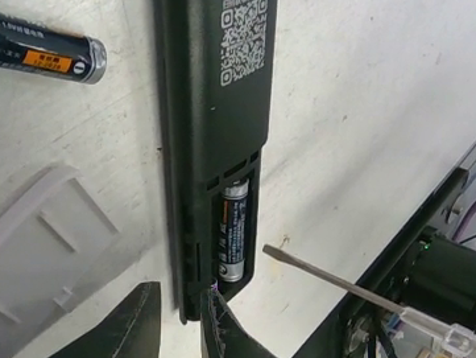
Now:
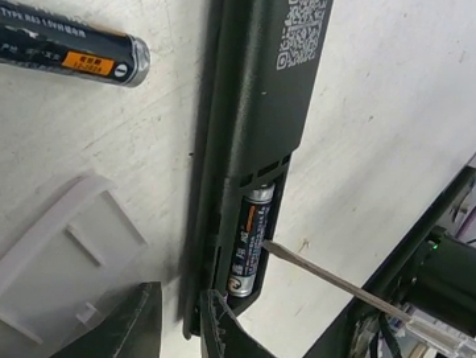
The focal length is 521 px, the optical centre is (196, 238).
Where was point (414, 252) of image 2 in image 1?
[405, 253]
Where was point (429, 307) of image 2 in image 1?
[422, 306]
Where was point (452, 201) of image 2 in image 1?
[443, 202]
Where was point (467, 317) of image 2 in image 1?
[459, 315]
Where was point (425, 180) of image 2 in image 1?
[411, 180]
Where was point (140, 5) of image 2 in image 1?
[99, 11]
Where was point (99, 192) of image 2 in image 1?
[65, 180]
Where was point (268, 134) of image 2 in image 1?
[229, 127]
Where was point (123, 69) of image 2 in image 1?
[81, 66]
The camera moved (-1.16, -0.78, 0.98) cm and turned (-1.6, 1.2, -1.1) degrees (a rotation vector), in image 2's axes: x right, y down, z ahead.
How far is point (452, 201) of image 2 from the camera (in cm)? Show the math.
Match in image 1: (443, 202)
Lens distortion: small
Without the rotation = (443, 202) rotated by (1.6, -1.2, 1.1) degrees = (431, 192)
Shift in x = 431 − 452 = -21 px
Pixels from centre = 431 − 196 = 235 px
Depth = (focal length × move right − pixels from centre × move ahead) / shift = (521 × (-1.16) − 235 × 0.98) / (-21) = (-604.36 − 230.3) / (-21) = -834.66 / (-21) = 39.7 cm
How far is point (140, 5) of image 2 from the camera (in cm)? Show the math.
Match in image 1: (99, 11)
Lens distortion: small
Without the rotation = (99, 11) rotated by (1.6, -1.2, 1.1) degrees = (91, -9)
Shift in x = 91 − 140 = -49 px
Pixels from centre = 91 − 196 = -105 px
Depth = (focal length × move right − pixels from centre × move ahead) / shift = (521 × (-1.16) − (-105) × 0.98) / (-49) = (-604.36 − (-102.9)) / (-49) = -501.46 / (-49) = 10.2 cm
